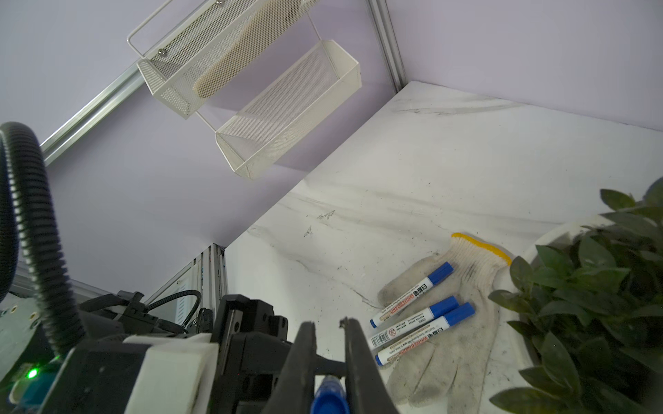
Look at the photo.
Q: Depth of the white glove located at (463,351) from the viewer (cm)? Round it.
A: Roughly 27 centimetres.
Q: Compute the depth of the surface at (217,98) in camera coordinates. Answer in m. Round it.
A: Roughly 0.52 metres.
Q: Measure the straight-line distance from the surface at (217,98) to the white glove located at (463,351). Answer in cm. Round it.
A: Roughly 61 centimetres.
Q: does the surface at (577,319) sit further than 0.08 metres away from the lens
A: Yes.
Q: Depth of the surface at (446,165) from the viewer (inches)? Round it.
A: Roughly 17 inches.
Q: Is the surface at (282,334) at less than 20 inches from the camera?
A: Yes.
